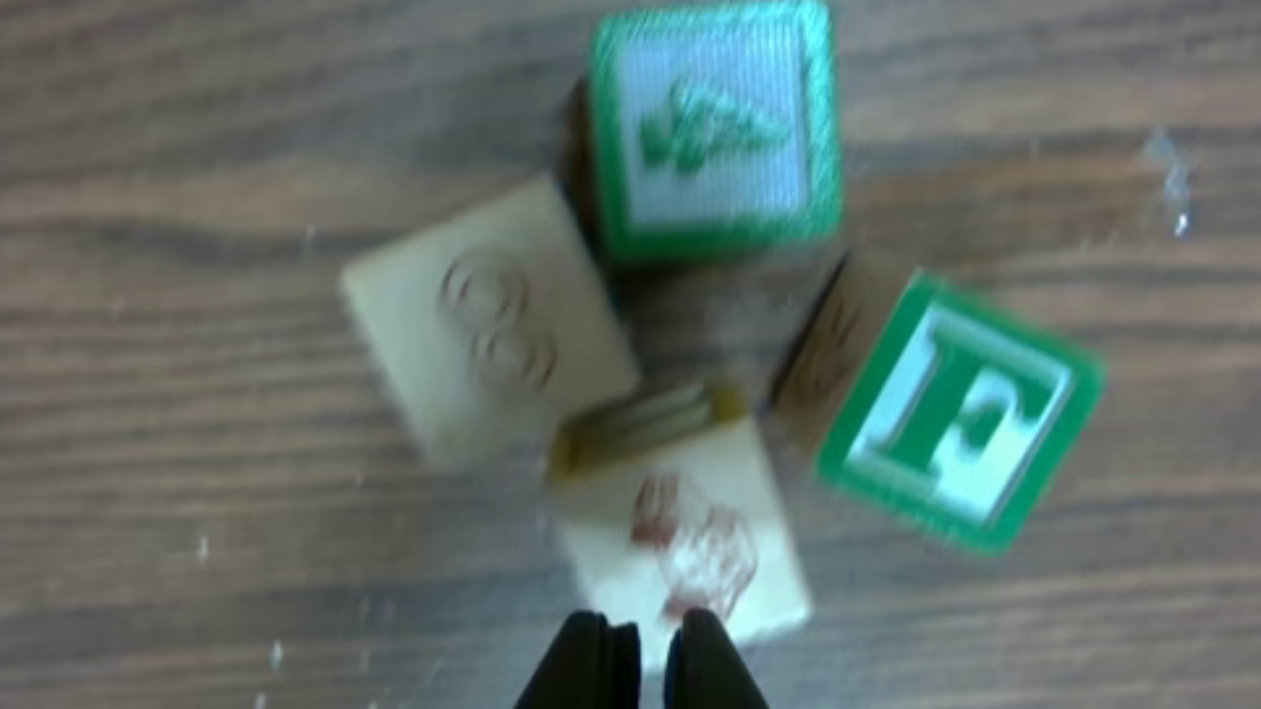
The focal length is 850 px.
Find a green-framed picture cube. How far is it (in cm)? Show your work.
Position in the image: (715, 124)
Endpoints: (699, 3), (727, 255)
Size in the image = √((727 - 699)² + (255 - 3)²) = 254 px
Real size ≈ 3.0 cm
Depth = focal length · real size / size in the image = 850 · 3.0 / 254 = 10.0 cm
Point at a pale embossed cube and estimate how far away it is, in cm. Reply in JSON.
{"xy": [493, 317], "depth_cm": 10.8}
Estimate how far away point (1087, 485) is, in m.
0.14
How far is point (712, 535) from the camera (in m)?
0.11
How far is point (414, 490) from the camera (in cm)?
14.5
